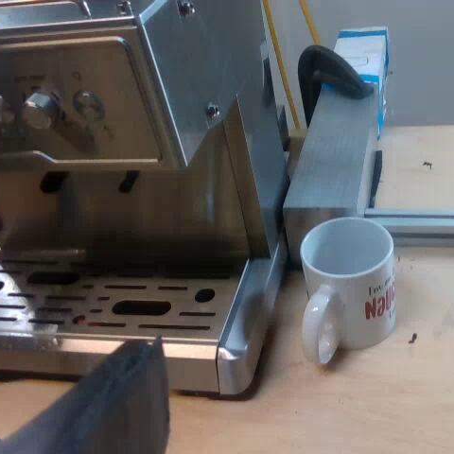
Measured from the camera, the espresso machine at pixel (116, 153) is 37.9 cm away.
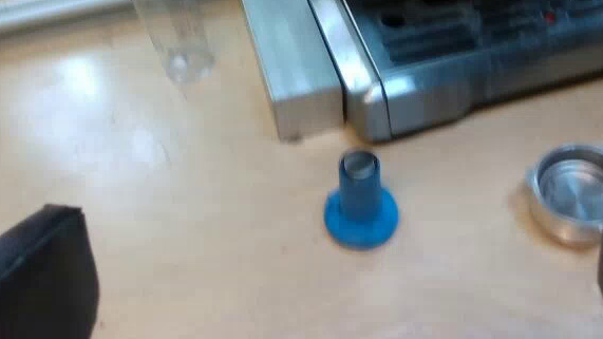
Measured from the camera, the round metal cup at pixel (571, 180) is 42.7 cm away.
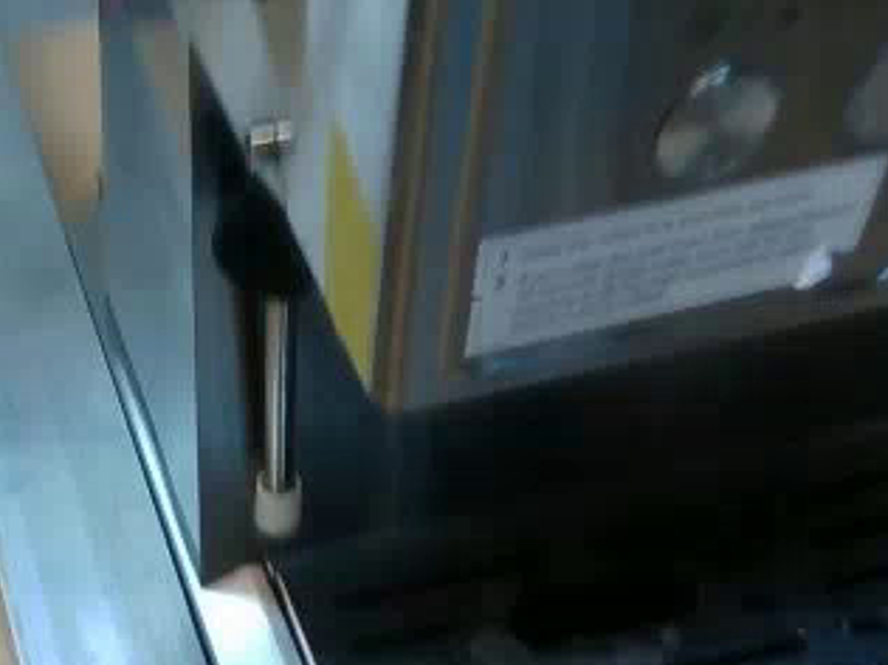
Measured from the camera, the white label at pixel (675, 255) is 27.5 cm away.
